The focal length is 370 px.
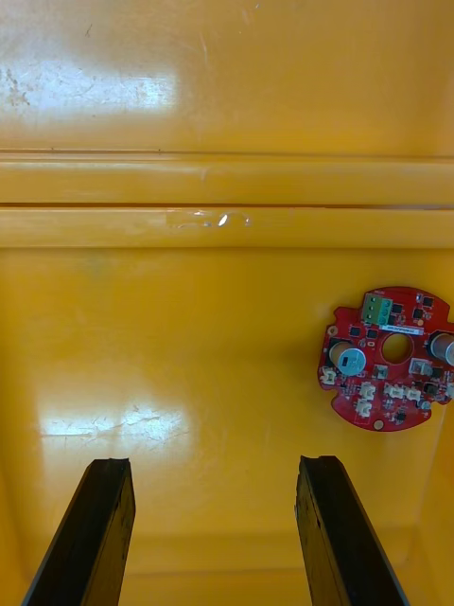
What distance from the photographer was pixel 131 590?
283mm

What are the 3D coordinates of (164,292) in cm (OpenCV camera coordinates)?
(-3.1, -0.1, 21.5)

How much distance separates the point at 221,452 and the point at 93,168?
20.0 centimetres

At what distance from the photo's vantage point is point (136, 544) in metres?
0.28

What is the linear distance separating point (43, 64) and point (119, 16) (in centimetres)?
4.3

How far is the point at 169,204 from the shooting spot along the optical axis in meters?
0.14

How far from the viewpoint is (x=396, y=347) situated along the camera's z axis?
22.7 cm

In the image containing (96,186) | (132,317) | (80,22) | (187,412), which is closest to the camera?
(96,186)

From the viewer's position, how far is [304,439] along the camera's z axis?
0.825 ft

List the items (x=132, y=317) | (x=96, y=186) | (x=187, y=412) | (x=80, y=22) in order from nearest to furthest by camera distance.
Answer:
(x=96, y=186)
(x=80, y=22)
(x=132, y=317)
(x=187, y=412)

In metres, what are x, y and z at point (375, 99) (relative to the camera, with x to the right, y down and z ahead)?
(0.080, -0.099, 0.187)

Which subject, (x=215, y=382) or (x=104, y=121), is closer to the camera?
(x=104, y=121)

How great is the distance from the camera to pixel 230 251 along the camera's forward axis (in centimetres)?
20.9

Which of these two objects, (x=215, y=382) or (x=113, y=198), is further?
(x=215, y=382)

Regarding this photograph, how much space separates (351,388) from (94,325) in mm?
159

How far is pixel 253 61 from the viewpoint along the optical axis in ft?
0.59

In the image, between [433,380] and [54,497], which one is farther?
[54,497]

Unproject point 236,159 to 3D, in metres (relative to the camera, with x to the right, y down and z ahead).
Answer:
(0.010, -0.069, 0.192)

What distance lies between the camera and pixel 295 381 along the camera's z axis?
23.7 centimetres

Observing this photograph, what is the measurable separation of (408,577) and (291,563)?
0.10 m

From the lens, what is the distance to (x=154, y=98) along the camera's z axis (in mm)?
184

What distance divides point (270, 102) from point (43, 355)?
7.59 inches

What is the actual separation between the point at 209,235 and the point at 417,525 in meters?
0.29
